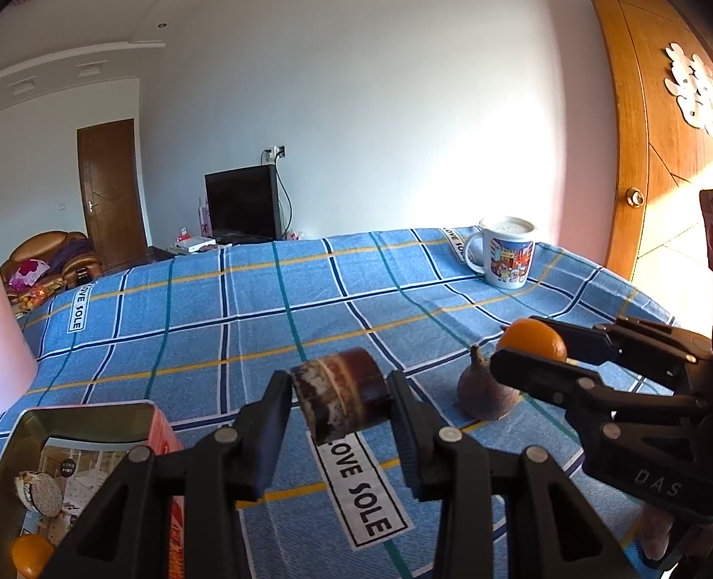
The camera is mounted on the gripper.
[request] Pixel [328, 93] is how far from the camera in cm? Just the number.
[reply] 128
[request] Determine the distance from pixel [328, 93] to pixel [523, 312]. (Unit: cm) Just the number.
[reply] 143
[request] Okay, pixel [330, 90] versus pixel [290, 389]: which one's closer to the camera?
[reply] pixel [290, 389]
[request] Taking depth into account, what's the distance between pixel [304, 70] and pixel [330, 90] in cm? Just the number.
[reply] 24
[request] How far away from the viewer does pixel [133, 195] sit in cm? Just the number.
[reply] 313
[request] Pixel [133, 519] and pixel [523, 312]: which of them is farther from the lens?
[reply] pixel [523, 312]
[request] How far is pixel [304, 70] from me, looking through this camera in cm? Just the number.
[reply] 129
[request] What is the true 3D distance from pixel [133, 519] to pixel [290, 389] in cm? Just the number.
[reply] 8
